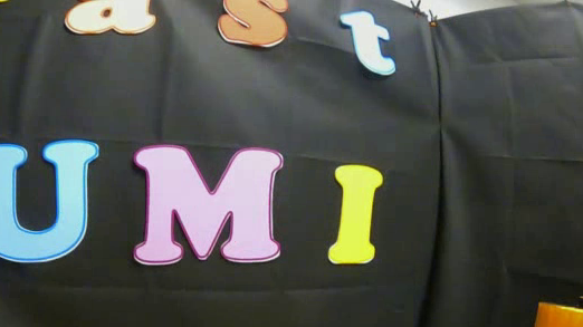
Input: At what distance from the camera does the surface at 17,194 appear in centimetres? Leave out the unit.
Output: 64.8
Input: Along the viewing direction, how far away is the surface at 250,285 in centimetres? Leave out the unit.
Output: 86.5
Input: Figure out whether the surface at 455,79 or the surface at 190,227 is nearer the camera.
Output: surface at 190,227
Input: Compute the depth of the surface at 265,35 in camera coordinates. In centimetres, please. Leave out the unit.
Output: 95.4
Input: Is it more than 40 cm from the camera to the surface at 1,178? Answer yes or no.
Output: yes
Input: Compute the norm of the vector from the surface at 455,79 to the surface at 156,257. In centimetres, please. Leave out the unit.
Output: 112.5
